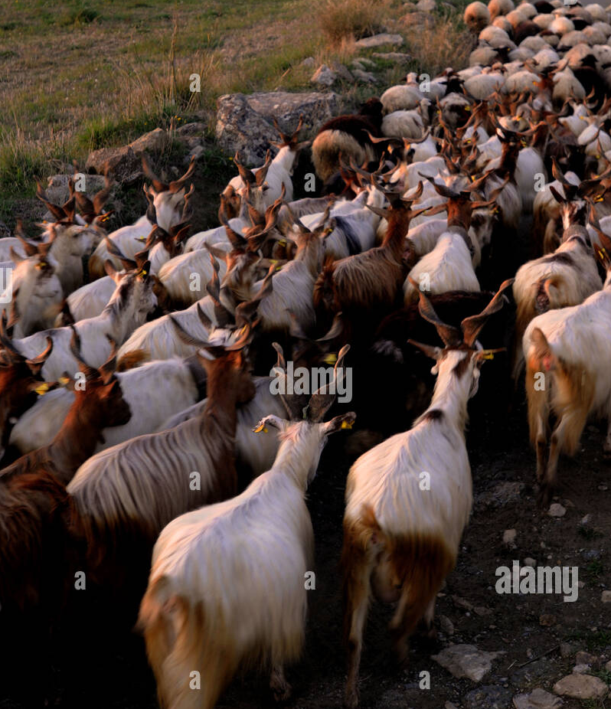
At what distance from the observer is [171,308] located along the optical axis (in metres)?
6.45

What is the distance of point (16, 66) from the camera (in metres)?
13.8

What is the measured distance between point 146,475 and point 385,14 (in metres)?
13.1

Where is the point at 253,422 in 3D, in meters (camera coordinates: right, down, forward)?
(-0.27, 0.35, 4.90)

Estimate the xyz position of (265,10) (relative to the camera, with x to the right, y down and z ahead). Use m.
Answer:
(-0.72, -6.11, 17.42)

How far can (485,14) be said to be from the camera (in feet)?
54.7

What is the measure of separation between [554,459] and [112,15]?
46.4 ft

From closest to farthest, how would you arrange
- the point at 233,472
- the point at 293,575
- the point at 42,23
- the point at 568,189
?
the point at 293,575 → the point at 233,472 → the point at 568,189 → the point at 42,23

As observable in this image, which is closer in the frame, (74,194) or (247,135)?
(74,194)

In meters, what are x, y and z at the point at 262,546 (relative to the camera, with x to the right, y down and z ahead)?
(-0.17, 0.74, 3.63)

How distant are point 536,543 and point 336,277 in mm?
2348

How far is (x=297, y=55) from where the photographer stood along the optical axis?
13239 millimetres

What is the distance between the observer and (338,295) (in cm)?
648

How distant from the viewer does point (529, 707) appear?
12.9ft

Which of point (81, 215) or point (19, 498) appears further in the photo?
point (81, 215)

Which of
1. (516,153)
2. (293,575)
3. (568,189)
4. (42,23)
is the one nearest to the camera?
(293,575)

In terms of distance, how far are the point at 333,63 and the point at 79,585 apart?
989cm

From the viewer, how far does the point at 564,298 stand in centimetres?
608

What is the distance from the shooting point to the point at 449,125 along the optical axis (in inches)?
427

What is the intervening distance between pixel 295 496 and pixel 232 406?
0.83 m

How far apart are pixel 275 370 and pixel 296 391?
0.52 feet

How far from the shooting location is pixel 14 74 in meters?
13.4

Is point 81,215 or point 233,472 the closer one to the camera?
point 233,472
